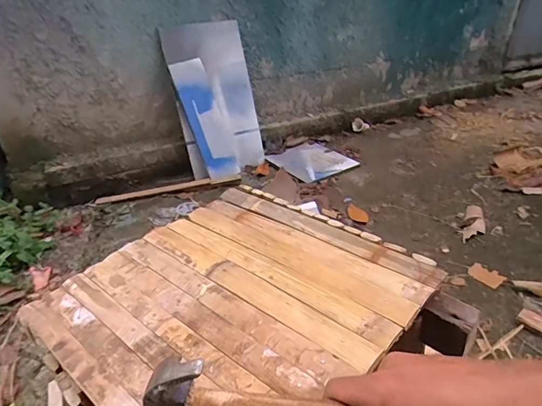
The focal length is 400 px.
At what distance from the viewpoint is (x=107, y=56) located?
1.58m

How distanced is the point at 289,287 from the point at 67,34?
56.86 inches

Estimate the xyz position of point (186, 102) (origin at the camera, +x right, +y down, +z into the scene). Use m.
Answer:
(-0.345, -0.412, 1.652)

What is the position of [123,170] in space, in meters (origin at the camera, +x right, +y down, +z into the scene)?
(-0.635, -0.143, 1.760)

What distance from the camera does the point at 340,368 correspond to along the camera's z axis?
0.37 meters

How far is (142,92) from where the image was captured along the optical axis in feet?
5.61

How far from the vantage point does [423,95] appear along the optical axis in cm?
243.4

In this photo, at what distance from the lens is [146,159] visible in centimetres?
176.9

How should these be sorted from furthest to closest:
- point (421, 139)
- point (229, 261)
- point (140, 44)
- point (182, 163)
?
point (421, 139), point (182, 163), point (140, 44), point (229, 261)

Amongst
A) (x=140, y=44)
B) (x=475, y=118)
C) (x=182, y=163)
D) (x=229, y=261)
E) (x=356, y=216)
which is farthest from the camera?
(x=475, y=118)

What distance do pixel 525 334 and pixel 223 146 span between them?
4.222 feet

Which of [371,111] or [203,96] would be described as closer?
[203,96]

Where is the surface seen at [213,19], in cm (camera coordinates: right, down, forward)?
(-23.3, -74.5, 162.8)

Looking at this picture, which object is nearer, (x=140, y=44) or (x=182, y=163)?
(x=140, y=44)

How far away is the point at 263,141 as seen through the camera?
1860 mm

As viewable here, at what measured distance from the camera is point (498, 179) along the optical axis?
1.68m

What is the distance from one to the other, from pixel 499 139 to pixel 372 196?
38.88 inches

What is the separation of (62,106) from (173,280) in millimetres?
1369

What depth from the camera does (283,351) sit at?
1.293ft

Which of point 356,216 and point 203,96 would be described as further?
point 203,96

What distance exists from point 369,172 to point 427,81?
107.7cm

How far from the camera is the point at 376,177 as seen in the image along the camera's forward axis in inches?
67.78

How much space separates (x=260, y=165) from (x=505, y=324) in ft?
3.80
